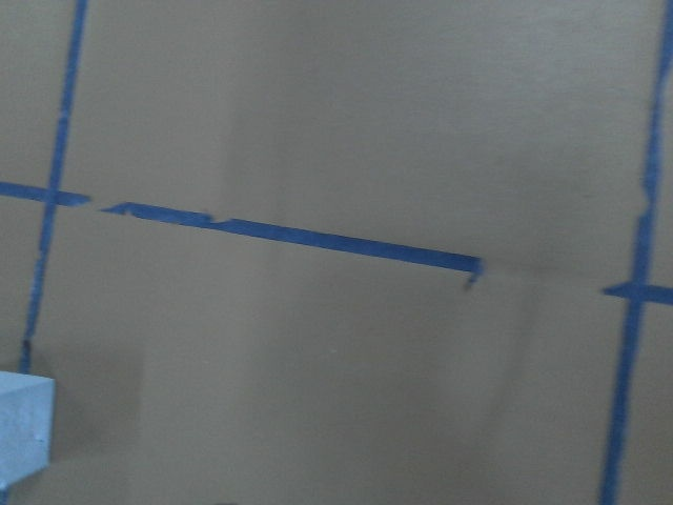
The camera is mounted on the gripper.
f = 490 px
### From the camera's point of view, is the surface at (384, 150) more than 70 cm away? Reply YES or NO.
NO

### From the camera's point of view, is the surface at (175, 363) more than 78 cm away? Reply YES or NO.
NO

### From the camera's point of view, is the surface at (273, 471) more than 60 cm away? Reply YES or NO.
NO

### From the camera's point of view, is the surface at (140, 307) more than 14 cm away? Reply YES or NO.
YES

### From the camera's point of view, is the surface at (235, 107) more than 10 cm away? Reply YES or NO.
YES

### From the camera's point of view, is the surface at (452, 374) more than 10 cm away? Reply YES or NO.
YES

